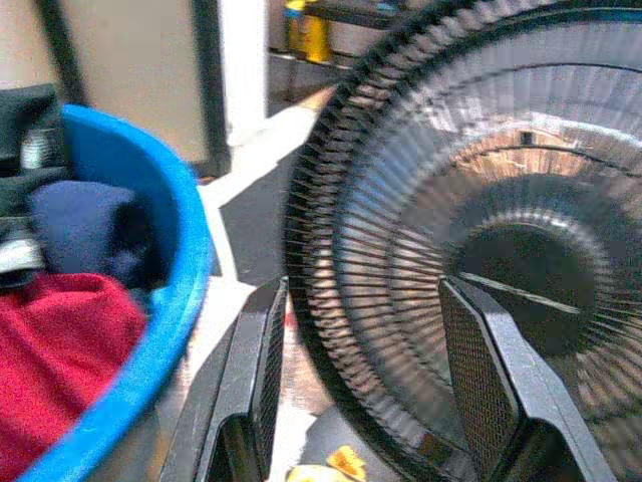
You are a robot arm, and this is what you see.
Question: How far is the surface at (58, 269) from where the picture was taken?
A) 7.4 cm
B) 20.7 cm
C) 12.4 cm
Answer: B

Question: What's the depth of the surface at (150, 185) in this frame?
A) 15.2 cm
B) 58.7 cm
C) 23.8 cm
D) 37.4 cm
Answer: C

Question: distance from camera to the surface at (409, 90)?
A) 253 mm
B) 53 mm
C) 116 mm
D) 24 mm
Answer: A

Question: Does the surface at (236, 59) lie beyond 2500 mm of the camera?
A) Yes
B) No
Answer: B

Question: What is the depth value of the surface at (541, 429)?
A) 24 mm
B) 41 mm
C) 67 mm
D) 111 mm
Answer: C

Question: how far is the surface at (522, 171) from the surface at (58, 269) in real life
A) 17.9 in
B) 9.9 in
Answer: B

